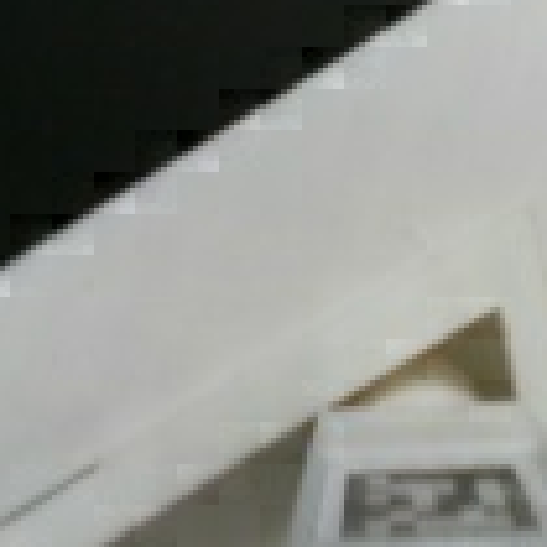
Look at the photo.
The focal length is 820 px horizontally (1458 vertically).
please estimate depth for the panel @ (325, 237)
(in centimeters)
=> Depth: 12.2 cm.
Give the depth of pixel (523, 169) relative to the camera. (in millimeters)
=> I'd estimate 115 mm.
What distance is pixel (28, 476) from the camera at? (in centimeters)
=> I'd say 13.6 cm.
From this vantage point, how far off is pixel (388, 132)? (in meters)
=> That's 0.119 m.
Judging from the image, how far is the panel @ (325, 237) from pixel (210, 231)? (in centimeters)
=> roughly 1.7 cm
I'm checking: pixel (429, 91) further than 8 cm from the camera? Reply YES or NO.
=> YES.
